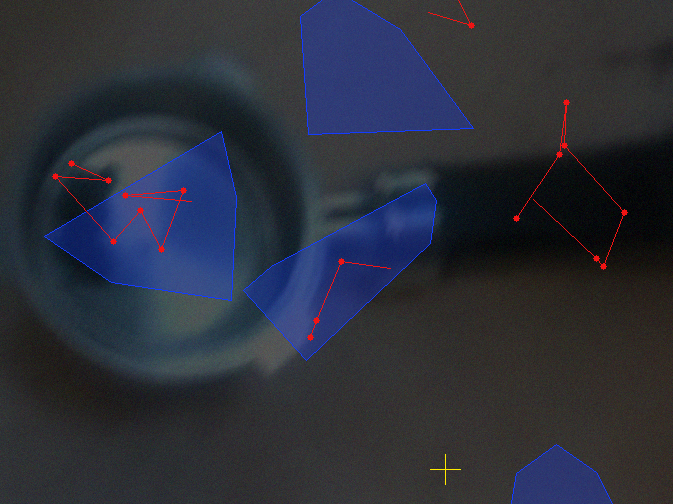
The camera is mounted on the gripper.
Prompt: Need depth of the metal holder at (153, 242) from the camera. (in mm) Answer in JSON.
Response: {"answer_mm": 285}

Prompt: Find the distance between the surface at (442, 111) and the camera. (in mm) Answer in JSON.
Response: {"answer_mm": 341}

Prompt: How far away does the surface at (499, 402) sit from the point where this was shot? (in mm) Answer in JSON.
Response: {"answer_mm": 317}

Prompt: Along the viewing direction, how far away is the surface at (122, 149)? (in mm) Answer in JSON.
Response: {"answer_mm": 287}

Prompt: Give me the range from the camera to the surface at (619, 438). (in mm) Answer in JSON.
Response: {"answer_mm": 321}

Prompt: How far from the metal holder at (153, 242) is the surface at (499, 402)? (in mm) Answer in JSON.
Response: {"answer_mm": 85}

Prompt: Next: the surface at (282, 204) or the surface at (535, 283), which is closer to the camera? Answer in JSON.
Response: {"answer": "surface at (282, 204)"}

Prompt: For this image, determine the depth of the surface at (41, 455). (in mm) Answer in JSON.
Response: {"answer_mm": 286}

